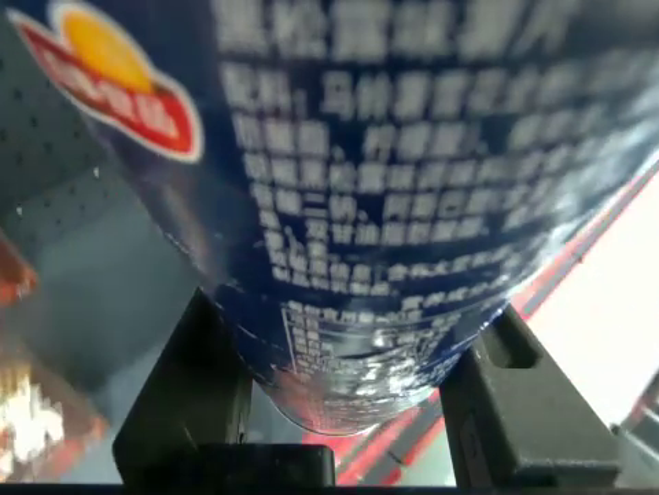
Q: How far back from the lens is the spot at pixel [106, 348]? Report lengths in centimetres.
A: I'd estimate 34.3 centimetres.
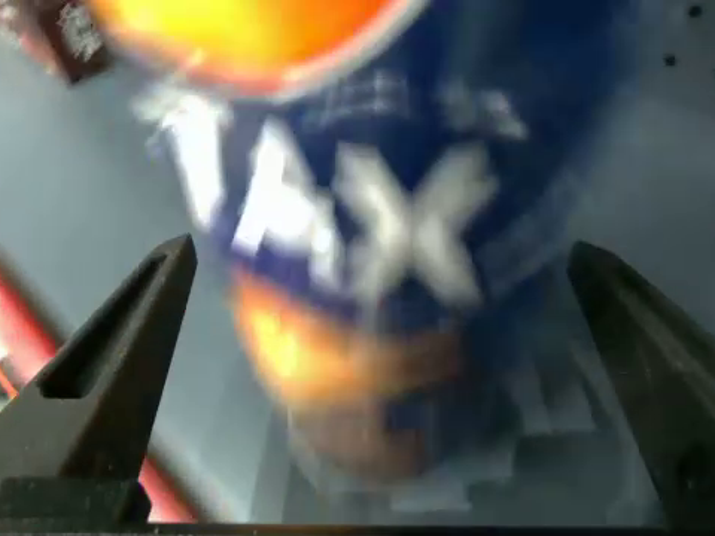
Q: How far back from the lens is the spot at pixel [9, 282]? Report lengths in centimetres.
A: I'd estimate 23.1 centimetres.
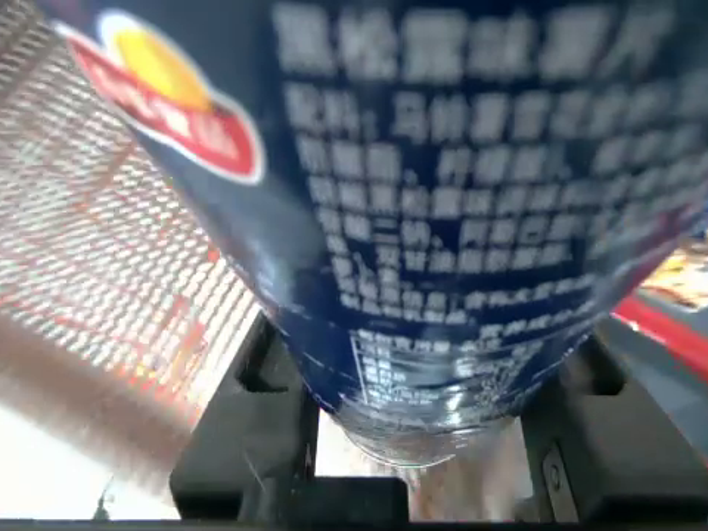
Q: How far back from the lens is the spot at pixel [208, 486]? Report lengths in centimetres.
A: I'd estimate 6.5 centimetres.
